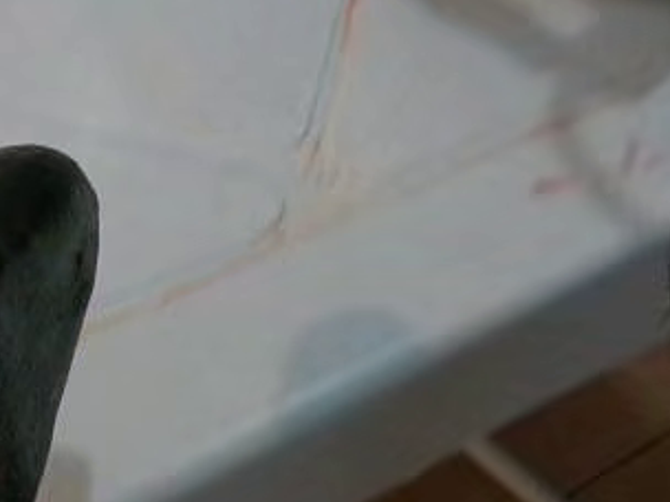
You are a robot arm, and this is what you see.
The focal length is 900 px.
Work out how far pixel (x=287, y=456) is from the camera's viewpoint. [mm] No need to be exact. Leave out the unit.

139

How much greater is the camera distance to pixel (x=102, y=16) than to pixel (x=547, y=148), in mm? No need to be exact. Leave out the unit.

32

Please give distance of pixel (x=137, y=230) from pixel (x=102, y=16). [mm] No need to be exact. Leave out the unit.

71

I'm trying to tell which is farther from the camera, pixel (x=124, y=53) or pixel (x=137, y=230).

pixel (x=124, y=53)

